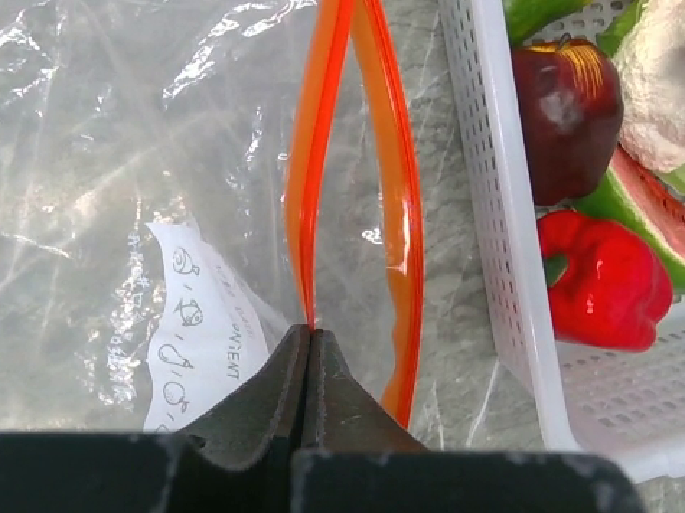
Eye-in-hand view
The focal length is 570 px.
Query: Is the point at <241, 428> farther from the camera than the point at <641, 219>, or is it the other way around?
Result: the point at <641, 219>
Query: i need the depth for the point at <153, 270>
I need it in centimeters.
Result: 30 centimetres
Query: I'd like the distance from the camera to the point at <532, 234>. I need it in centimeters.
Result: 24 centimetres
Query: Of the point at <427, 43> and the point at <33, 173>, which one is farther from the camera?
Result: the point at <427, 43>
